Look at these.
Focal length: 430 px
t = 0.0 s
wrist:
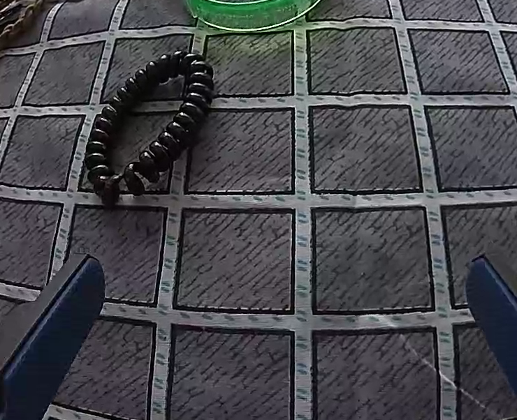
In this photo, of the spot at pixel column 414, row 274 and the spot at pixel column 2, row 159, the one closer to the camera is the spot at pixel column 414, row 274.
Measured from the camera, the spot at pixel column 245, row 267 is 5.3 inches away.
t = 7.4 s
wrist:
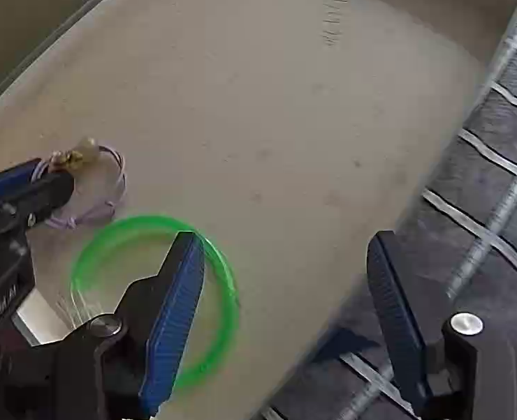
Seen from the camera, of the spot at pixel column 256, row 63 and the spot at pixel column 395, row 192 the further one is the spot at pixel column 256, row 63.
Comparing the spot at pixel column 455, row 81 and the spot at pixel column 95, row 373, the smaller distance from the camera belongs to the spot at pixel column 95, row 373.
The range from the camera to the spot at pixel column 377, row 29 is 8.6 inches.
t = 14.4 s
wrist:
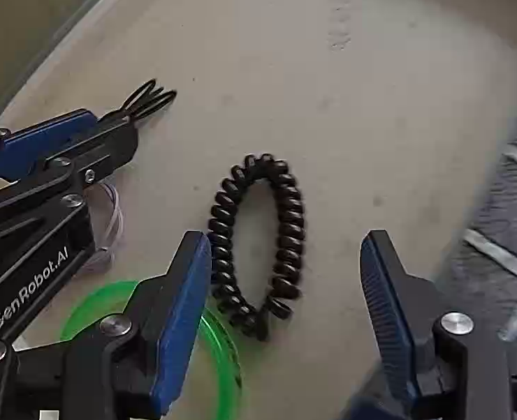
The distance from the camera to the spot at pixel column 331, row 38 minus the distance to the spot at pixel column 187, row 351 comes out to 3.6 inches.
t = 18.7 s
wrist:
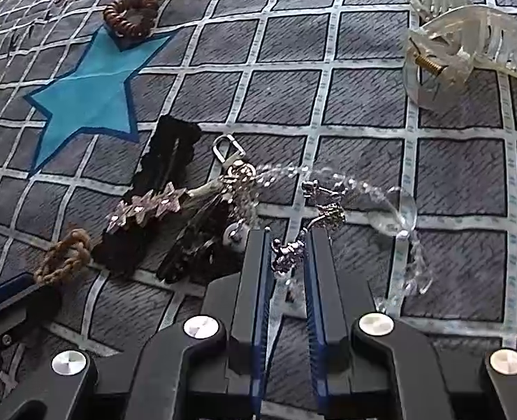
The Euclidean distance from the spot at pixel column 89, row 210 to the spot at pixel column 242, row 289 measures 5.8 inches.
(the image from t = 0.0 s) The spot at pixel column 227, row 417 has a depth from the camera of 4.6 inches.
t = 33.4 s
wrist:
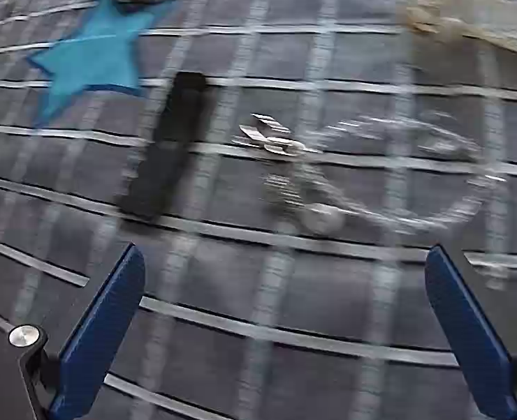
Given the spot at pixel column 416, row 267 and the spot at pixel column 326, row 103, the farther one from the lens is the spot at pixel column 326, row 103.
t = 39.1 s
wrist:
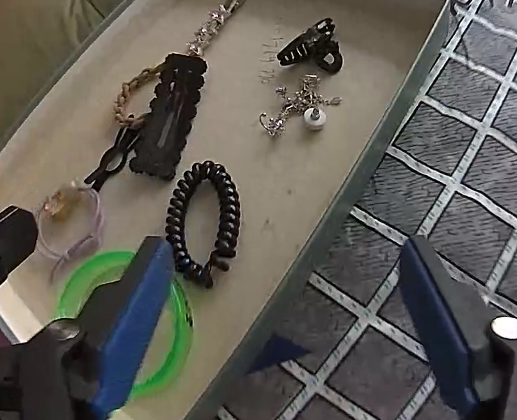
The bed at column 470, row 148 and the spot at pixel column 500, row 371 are 6.5 inches apart.
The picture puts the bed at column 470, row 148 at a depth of 8.1 inches.
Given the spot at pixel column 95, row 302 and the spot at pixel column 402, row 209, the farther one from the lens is the spot at pixel column 402, row 209.
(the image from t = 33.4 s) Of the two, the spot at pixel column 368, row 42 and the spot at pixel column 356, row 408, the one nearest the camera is the spot at pixel column 356, row 408.
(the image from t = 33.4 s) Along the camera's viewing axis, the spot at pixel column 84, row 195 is 8.5 inches out.
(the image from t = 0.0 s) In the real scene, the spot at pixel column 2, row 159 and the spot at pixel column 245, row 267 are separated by 4.6 inches, point to point.
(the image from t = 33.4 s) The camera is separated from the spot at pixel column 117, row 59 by 9.9 inches.
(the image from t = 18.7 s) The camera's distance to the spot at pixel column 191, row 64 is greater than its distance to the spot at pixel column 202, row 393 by 6.5 inches.
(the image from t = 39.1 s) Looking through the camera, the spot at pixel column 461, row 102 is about 8.5 inches away.
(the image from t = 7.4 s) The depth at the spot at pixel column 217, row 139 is 8.2 inches.
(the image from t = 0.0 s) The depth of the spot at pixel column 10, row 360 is 2.8 inches.
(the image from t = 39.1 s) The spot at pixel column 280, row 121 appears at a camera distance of 9.3 inches.
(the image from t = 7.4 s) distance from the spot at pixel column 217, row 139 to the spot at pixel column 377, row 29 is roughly 4.3 inches
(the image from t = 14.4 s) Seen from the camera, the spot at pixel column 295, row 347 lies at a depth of 5.8 inches.
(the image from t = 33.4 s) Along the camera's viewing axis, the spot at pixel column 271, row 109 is 8.0 inches out.
